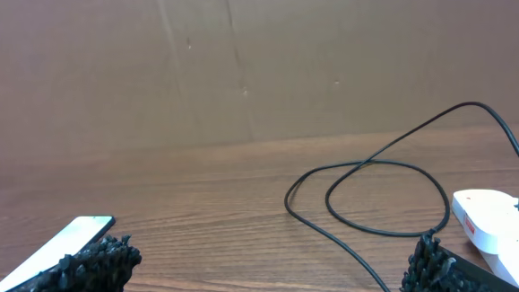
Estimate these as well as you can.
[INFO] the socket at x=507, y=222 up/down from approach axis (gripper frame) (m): 0.102 down
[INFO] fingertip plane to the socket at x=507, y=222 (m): 0.142
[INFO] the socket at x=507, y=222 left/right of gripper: right
